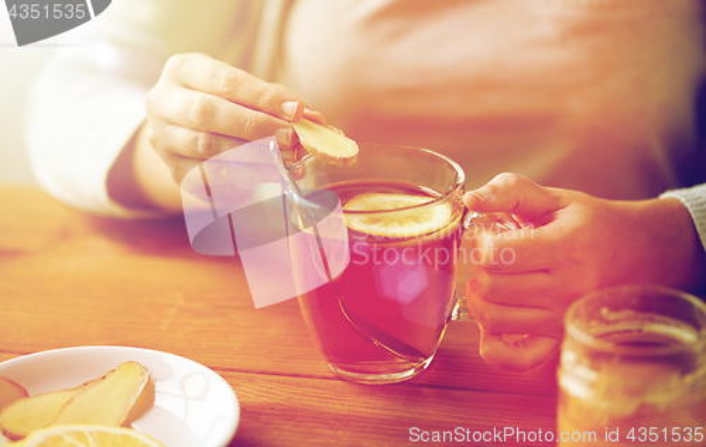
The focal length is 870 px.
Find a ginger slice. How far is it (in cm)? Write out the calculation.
Position in the image: (326, 143)
Edges: (292, 124), (355, 158)
Apparent span = √((355 - 292)² + (158 - 124)²) = 72 px
Actual span ≈ 3.6 cm
Depth = focal length × actual span / apparent span = 870 × 3.6 / 72 = 43.5 cm
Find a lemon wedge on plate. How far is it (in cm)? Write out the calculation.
Position in the image: (88, 437)
Edges: (10, 444), (163, 444)
Apparent span = 163 - 10 = 153 px
Actual span ≈ 6.3 cm
Depth = focal length × actual span / apparent span = 870 × 6.3 / 153 = 35.8 cm
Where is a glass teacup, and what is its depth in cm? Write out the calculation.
Position in the image: (386, 260)
Edges: (372, 381), (400, 147)
Apparent span = √((400 - 372)² + (381 - 147)²) = 236 px
Actual span ≈ 11.4 cm
Depth = focal length × actual span / apparent span = 870 × 11.4 / 236 = 42.0 cm
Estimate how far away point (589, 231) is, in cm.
44.1
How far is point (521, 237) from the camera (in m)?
0.422
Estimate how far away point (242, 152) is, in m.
0.514
